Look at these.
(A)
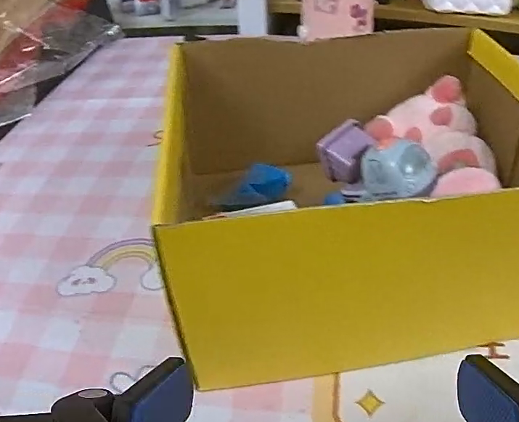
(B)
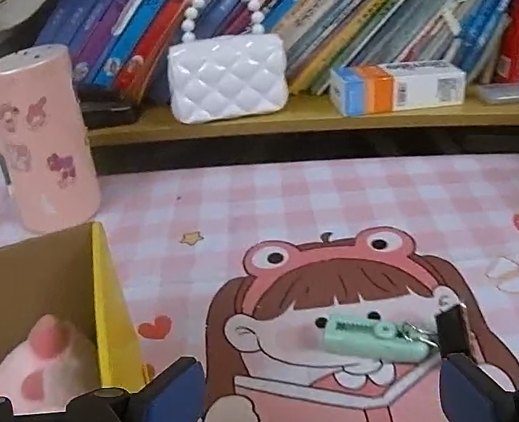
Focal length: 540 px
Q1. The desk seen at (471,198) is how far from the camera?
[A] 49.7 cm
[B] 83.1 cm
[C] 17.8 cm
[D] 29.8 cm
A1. [A]

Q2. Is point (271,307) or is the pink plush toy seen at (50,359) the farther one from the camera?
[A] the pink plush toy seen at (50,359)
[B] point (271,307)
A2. [B]

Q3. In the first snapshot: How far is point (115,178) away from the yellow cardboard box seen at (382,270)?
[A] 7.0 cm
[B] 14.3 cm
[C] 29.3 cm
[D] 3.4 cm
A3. [C]

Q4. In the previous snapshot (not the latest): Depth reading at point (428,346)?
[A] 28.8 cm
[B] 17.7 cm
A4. [A]

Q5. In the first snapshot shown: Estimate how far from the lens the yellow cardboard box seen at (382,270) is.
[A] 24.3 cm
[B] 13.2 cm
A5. [A]

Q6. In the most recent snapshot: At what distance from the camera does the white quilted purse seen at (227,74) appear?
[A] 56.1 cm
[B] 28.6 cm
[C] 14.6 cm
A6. [A]

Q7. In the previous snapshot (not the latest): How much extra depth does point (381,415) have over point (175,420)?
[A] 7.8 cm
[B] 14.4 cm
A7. [B]

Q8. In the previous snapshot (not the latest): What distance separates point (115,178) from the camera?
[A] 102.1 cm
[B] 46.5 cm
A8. [B]

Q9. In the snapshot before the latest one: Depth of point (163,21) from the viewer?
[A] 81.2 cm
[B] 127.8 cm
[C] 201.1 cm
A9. [A]

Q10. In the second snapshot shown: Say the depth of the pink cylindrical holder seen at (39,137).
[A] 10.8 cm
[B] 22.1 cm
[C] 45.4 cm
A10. [C]

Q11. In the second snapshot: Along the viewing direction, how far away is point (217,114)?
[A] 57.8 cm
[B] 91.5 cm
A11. [A]

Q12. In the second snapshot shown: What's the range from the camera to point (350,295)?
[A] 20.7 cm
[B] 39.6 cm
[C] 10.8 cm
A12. [B]

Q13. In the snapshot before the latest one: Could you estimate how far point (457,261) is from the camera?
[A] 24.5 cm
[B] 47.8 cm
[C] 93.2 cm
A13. [A]

